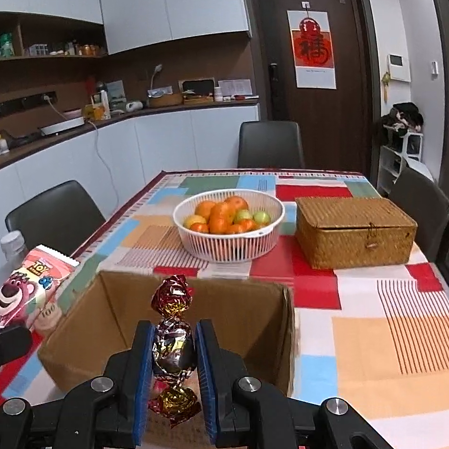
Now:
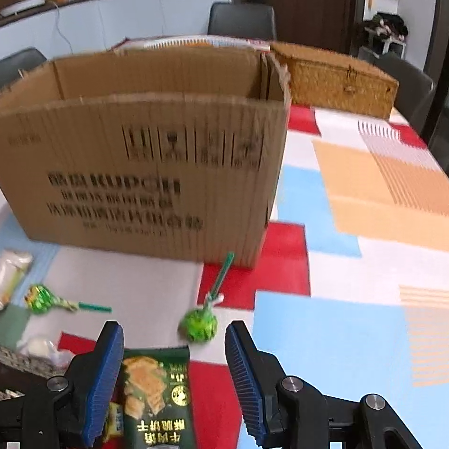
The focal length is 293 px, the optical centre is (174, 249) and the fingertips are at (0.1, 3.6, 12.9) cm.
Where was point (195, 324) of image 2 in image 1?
out of view
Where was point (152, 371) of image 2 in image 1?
out of view
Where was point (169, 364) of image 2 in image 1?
out of view
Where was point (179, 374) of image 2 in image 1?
out of view
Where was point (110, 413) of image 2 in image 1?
out of view
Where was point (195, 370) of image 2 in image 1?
out of view
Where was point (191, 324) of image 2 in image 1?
out of view
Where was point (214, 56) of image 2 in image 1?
[243, 291]
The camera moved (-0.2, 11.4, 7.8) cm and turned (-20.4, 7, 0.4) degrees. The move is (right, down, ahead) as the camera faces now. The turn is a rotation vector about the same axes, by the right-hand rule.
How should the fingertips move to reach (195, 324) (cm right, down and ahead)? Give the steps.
Same point in image 1: out of view, so can't triangulate
Depth by eye ≈ 20.2 cm
Right of the camera = (x − centre x) × depth ÷ focal length = (195 − 174) × 20.2 ÷ 293 = 1.4 cm
Down from the camera = (y − centre y) × depth ÷ focal length = (324 − 249) × 20.2 ÷ 293 = 5.2 cm
Offset = (right, down, depth) − fingertips = (1.4, 5.2, 20.2) − (0.1, 3.6, 12.9) = (1.3, 1.6, 7.3) cm
Between the fingers? no
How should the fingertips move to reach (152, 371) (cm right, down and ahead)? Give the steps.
Same point in image 1: out of view, so can't triangulate
Depth by eye ≈ 18.3 cm
Right of the camera ≈ -1.4 cm
Down from the camera ≈ 8.1 cm
Offset = (right, down, depth) − fingertips = (-1.4, 8.1, 18.3) − (0.1, 3.6, 12.9) = (-1.5, 4.5, 5.4) cm
Between the fingers? no
